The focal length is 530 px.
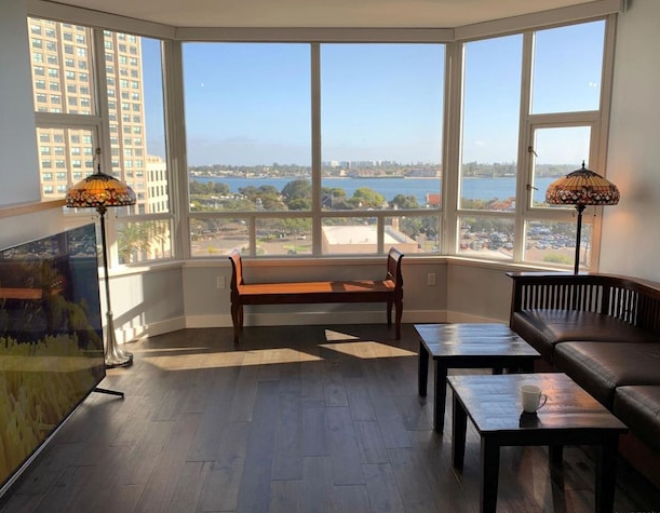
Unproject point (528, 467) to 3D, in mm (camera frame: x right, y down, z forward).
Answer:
(967, 1024, 2579)

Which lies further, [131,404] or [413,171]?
[413,171]

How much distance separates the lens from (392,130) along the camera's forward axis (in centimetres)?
489

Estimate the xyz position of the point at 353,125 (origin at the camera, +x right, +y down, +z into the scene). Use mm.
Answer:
(220, -1212, 4870)

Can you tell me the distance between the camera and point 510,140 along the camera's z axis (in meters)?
4.54

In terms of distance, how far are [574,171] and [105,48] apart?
3.73m

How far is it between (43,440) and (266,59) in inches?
140

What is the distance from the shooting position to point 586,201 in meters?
3.59

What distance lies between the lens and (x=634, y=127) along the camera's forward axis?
146 inches

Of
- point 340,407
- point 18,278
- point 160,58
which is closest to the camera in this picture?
point 18,278

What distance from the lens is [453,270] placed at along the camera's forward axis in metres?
4.95

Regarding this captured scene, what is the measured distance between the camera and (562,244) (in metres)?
4.38

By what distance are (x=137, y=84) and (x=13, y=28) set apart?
5.13 feet

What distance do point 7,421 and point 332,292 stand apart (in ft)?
8.84

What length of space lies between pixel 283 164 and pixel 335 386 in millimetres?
2215

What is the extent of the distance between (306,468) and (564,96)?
135 inches

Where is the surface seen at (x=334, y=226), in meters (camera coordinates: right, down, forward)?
(0.04, -0.29, 4.99)

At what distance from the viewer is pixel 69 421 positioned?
3.10 meters

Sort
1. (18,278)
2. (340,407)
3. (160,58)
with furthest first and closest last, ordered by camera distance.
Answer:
(160,58)
(340,407)
(18,278)

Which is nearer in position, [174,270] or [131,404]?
[131,404]

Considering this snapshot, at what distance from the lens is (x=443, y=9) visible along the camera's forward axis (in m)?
4.00

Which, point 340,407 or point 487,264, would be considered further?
point 487,264

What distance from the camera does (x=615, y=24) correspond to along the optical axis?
3.84 m
